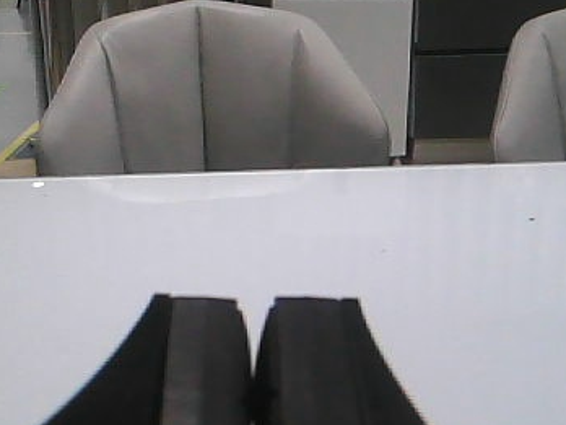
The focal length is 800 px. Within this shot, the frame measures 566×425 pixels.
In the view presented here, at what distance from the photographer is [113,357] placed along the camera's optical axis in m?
0.099

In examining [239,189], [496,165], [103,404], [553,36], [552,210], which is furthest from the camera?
[553,36]

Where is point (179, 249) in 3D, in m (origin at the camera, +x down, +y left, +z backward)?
(0.033, 0.092, -0.707)

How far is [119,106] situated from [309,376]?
1073 millimetres

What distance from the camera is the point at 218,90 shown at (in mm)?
1181

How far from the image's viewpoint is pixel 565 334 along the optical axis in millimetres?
556

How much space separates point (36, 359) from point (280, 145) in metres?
0.685

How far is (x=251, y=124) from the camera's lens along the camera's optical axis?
117.6 cm

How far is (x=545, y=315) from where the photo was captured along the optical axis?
1.910ft

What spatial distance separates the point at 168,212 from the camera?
0.804 m

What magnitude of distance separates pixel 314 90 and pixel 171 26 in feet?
0.775

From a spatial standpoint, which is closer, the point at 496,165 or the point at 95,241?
the point at 95,241

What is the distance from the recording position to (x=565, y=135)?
1089 millimetres

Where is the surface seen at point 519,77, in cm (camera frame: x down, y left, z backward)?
(-18.0, -31.4, -107.0)

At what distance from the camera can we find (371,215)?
2.572ft

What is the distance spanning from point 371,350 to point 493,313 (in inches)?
19.91

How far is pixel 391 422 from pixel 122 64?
1.098 m

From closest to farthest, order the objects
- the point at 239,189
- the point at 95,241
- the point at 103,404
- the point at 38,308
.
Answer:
the point at 103,404
the point at 38,308
the point at 95,241
the point at 239,189

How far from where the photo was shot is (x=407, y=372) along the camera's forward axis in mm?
511

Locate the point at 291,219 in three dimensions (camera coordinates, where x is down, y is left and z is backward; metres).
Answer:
(0.006, -0.009, -0.778)

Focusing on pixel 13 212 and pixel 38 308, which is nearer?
pixel 38 308

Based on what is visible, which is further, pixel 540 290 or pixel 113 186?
pixel 113 186

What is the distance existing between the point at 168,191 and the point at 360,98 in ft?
1.216
